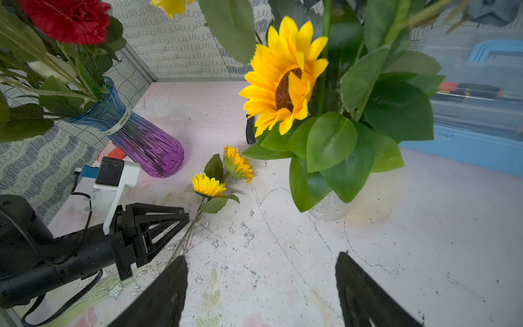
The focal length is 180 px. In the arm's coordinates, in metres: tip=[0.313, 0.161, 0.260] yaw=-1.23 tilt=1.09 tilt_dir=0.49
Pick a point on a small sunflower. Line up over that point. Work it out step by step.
Small sunflower: pixel (237, 165)
Going straight down, the gripper lands at: (299, 285)
Gap right in the image: about -0.099 m
Gap up in the image: about 0.188 m
Image right, in the arm's axes = (cos(yaw), sin(yaw)) = (cos(-1.23), sin(-1.23)) = (0.334, -0.942)
Image up, in the arm's axes = (-sin(yaw), cos(yaw)) = (0.942, 0.334)
Move = gap right * image right + gap up * image up = -0.099 * (0.334, -0.942) + 0.188 * (0.942, 0.334) = (0.144, 0.156) m
New position = tip + move = (0.313, 0.161) + (0.144, 0.156) = (0.457, 0.317) m
Length of the move = sqrt(0.144^2 + 0.156^2) = 0.212 m
Lined up before the move (within 0.02 m)? 0.212 >= 0.02, so no
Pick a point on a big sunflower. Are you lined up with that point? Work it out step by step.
Big sunflower: pixel (295, 52)
Going straight down, the gripper lands at: (299, 285)
Gap right in the image: about 0.033 m, after correcting for the viewing angle (in raw pixels, the point is left of the landing spot)
Gap up in the image: about 0.116 m
Image right, in the arm's axes = (cos(yaw), sin(yaw)) = (cos(-1.23), sin(-1.23)) = (0.334, -0.942)
Image up, in the arm's axes = (-sin(yaw), cos(yaw)) = (0.942, 0.334)
Move = gap right * image right + gap up * image up = 0.033 * (0.334, -0.942) + 0.116 * (0.942, 0.334) = (0.120, 0.008) m
New position = tip + move = (0.313, 0.161) + (0.120, 0.008) = (0.433, 0.169) m
Length of the move = sqrt(0.120^2 + 0.008^2) = 0.120 m
Lined up (within 0.02 m)? 0.120 >= 0.02, so no
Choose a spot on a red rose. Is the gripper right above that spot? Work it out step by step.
Red rose: pixel (73, 21)
Going straight down, the gripper lands at: (299, 285)
Gap right in the image: about -0.186 m
Gap up in the image: about 0.207 m
Image right, in the arm's axes = (cos(yaw), sin(yaw)) = (cos(-1.23), sin(-1.23)) = (0.334, -0.942)
Image up, in the arm's axes = (-sin(yaw), cos(yaw)) = (0.942, 0.334)
Move = gap right * image right + gap up * image up = -0.186 * (0.334, -0.942) + 0.207 * (0.942, 0.334) = (0.133, 0.244) m
New position = tip + move = (0.313, 0.161) + (0.133, 0.244) = (0.446, 0.405) m
Length of the move = sqrt(0.133^2 + 0.244^2) = 0.278 m
Lined up (within 0.02 m)? 0.278 >= 0.02, so no
